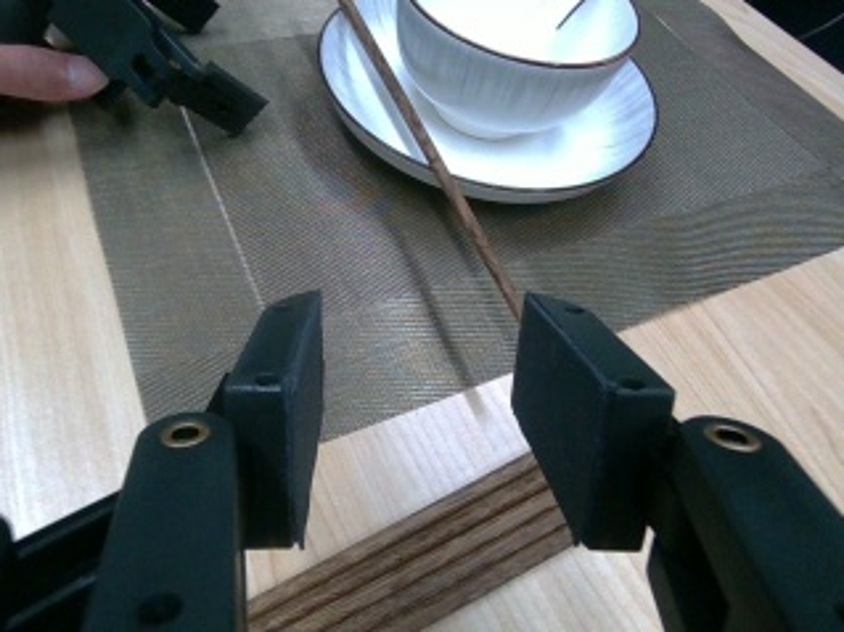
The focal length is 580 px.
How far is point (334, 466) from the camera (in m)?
0.21
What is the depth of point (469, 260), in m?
0.27
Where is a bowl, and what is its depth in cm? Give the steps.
Position in the image: (514, 59)
Edge pixels: (408, 68), (620, 68)
Apparent size = 620 - 408 = 212 px
Physical size ≈ 9.4 cm
Depth = focal length · physical size / apparent size = 580 · 9.4 / 212 = 25.7 cm
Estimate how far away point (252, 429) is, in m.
0.08
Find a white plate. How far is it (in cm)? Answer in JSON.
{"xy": [535, 167], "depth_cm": 30.2}
